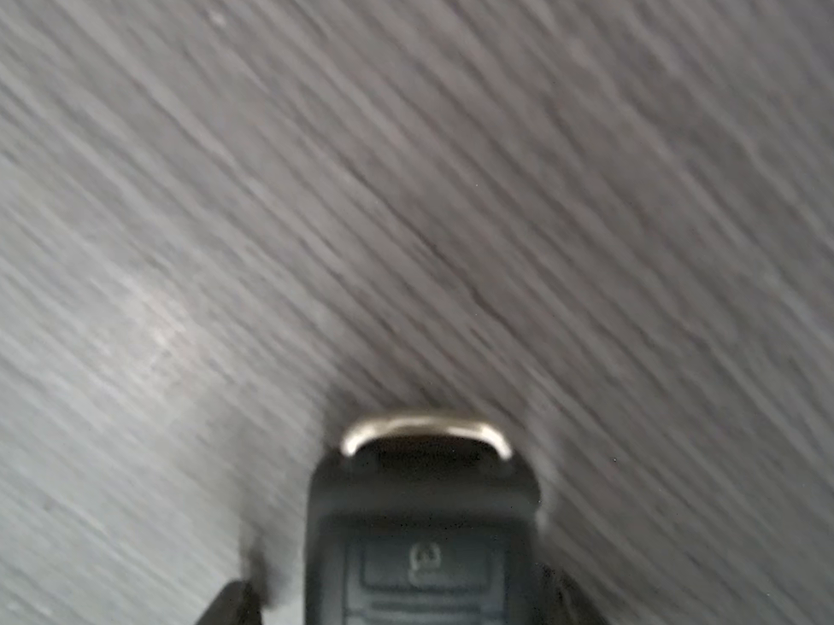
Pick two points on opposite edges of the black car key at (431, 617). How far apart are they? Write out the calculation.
Physical span ≈ 3.0 cm
Edge pixels: (306, 614), (533, 620)
Apparent span = √((533 - 306)² + (620 - 614)²) = 227 px
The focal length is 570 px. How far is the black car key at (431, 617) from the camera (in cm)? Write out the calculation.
Distance from the camera = focal length · physical span / apparent span = 570 · 3.0 / 227 = 7.5 cm
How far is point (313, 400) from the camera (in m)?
0.08
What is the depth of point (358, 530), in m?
0.07
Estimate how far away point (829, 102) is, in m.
0.07
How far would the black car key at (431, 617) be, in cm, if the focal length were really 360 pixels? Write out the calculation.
Distance from the camera = focal length · physical span / apparent span = 360 · 3.0 / 227 = 4.8 cm
